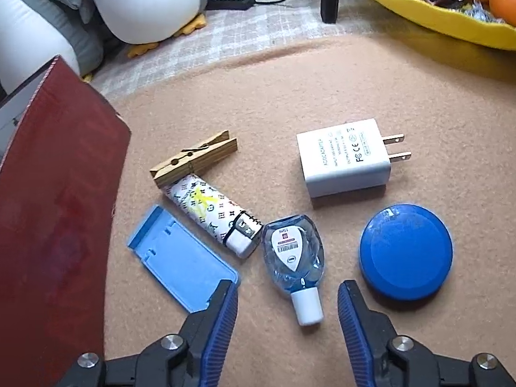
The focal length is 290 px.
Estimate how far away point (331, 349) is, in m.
0.137
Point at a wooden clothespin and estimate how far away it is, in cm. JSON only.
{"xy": [189, 161], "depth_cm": 17.4}
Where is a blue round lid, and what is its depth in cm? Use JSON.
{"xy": [406, 243], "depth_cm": 13.6}
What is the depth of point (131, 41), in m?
0.263
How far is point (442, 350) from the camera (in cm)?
12.5
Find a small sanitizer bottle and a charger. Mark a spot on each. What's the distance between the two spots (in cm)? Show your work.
Small sanitizer bottle: at (294, 252), depth ≈ 14.3 cm
Charger: at (341, 159), depth ≈ 15.0 cm
Offset in the image plane ≈ 5.4 cm
Depth offset = 15.0 - 14.3 = 0.7 cm
Total distance = √(offset in the image plane² + depth offset²) = √(5.4² + 0.7²) = 5.4 cm
